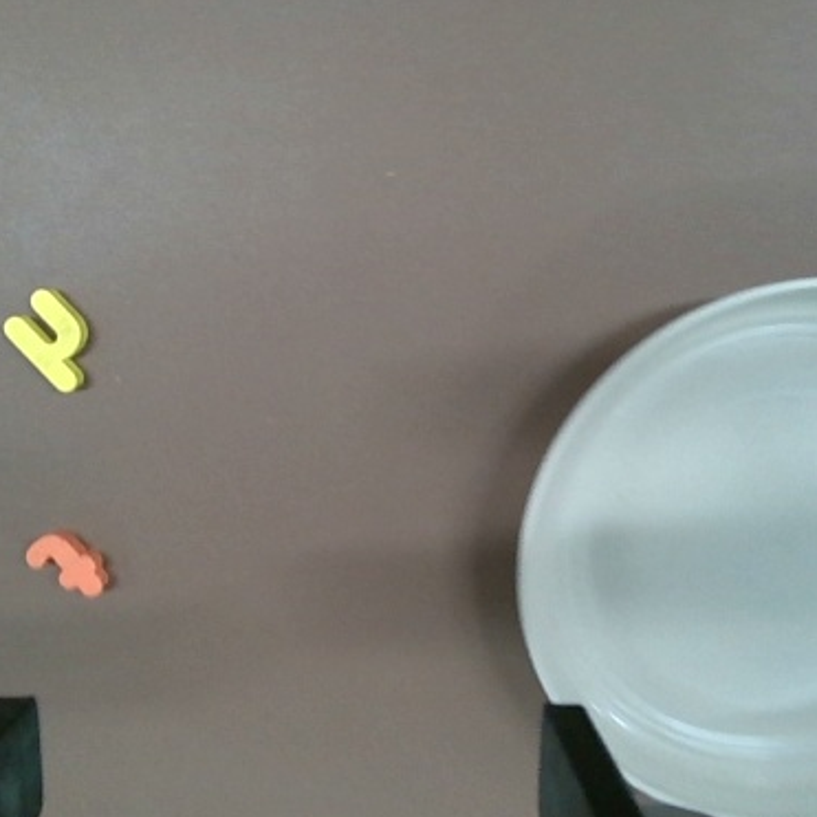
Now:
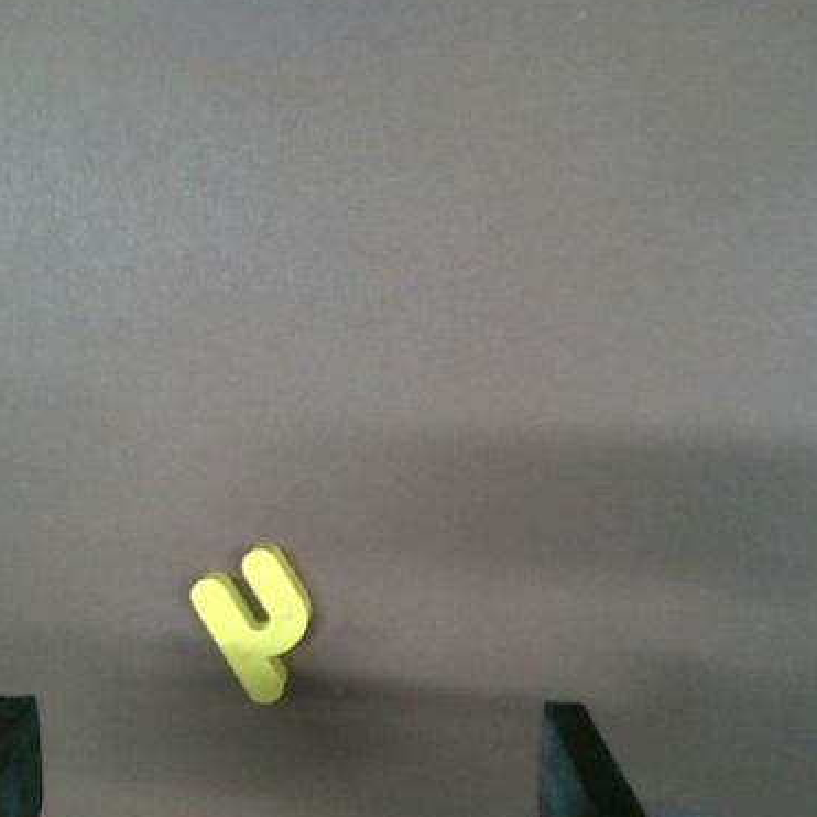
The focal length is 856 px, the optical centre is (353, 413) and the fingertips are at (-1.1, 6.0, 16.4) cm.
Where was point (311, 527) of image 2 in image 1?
[78, 272]
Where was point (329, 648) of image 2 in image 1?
[107, 350]
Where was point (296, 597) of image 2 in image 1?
[71, 318]
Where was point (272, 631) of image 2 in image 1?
[60, 342]
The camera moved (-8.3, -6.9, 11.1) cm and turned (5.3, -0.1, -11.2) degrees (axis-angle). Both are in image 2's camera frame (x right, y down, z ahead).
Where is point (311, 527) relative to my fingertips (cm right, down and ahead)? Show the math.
Same point in image 1: (78, 272)
Lens distortion: small
Corrected for the turn = (78, 272) rotated by (-5.3, 0.1, 11.2) degrees = (108, 302)
Disparity in y = 302 − 527 = -225 px
Pixels from centre = 302 − 413 = -111 px
Depth = (focal length × move down − pixels from centre × move ahead) ÷ disparity = (856 × (-6.9) − (-111) × 11.1) ÷ (-225) = (-5906.4 − (-1232.1)) ÷ (-225) = -4674.3 ÷ (-225) = 20.8 cm
Right of the camera = (x − centre x) × depth ÷ focal length = (311 − 353) × 20.8 ÷ 856 = -1.0 cm
Down from the camera = (y − centre y) × depth ÷ focal length = (527 − 413) × 20.8 ÷ 856 = 2.8 cm
From the fingertips = (right, down, depth) − fingertips = (-1.0, 2.8, 20.8) − (-1.1, 6.0, 16.4) = (0.1, -3.2, 4.4) cm
Between the fingers? no
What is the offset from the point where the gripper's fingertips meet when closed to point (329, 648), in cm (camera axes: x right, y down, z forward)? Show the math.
Same point in image 1: (107, 350)
Lens distortion: small
Corrected for the turn = (107, 350) rotated by (-5.3, 0.1, 11.2) degrees = (119, 383)
Disparity in y = 383 − 648 = -265 px
Pixels from centre = 383 − 413 = -30 px
Depth = (focal length × move down − pixels from centre × move ahead) ÷ disparity = (856 × (-6.9) − (-30) × 11.1) ÷ (-265) = (-5906.4 − (-333)) ÷ (-265) = -5573.4 ÷ (-265) = 21.0 cm
Right of the camera = (x − centre x) × depth ÷ focal length = (329 − 353) × 21.0 ÷ 856 = -0.6 cm
Down from the camera = (y − centre y) × depth ÷ focal length = (648 − 413) × 21.0 ÷ 856 = 5.8 cm
From the fingertips = (right, down, depth) − fingertips = (-0.6, 5.8, 21.0) − (-1.1, 6.0, 16.4) = (0.5, -0.2, 4.6) cm
Between the fingers? no
